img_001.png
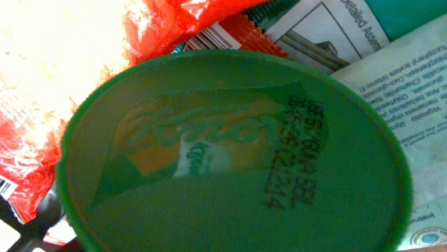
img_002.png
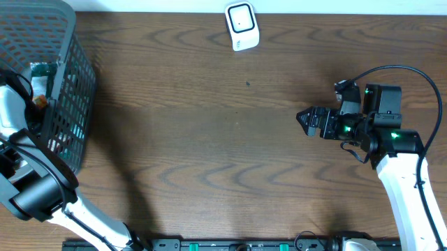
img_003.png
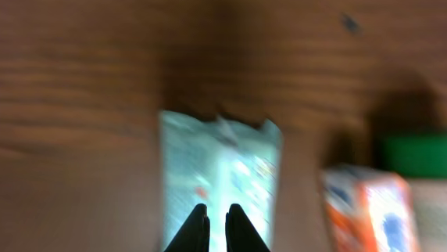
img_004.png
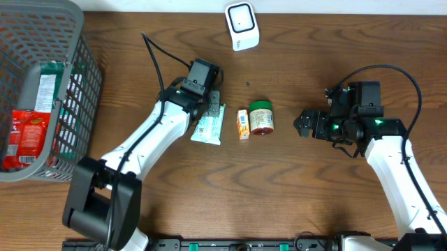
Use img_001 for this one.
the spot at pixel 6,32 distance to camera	65 mm
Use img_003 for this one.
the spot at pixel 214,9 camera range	192 mm
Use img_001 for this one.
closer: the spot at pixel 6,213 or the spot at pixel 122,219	the spot at pixel 122,219
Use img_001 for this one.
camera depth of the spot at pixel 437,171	81 mm
